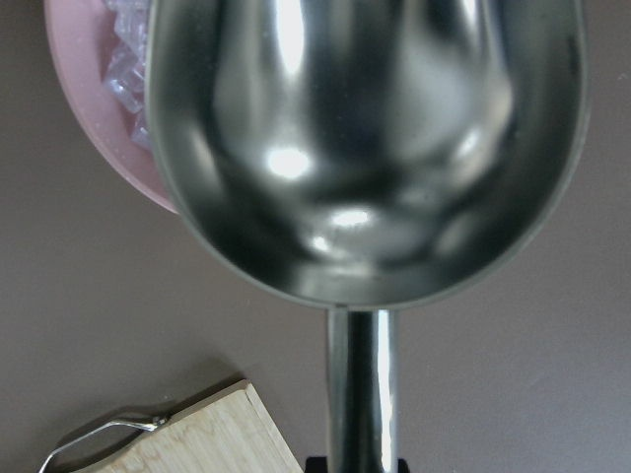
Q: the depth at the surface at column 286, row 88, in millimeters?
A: 118
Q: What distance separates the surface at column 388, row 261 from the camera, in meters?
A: 0.115
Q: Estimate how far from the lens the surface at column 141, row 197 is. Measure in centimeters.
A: 30.0
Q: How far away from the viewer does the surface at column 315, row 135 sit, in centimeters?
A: 11.8
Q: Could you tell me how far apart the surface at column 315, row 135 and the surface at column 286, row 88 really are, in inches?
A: 0.6
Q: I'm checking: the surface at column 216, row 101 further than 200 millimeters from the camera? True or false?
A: false
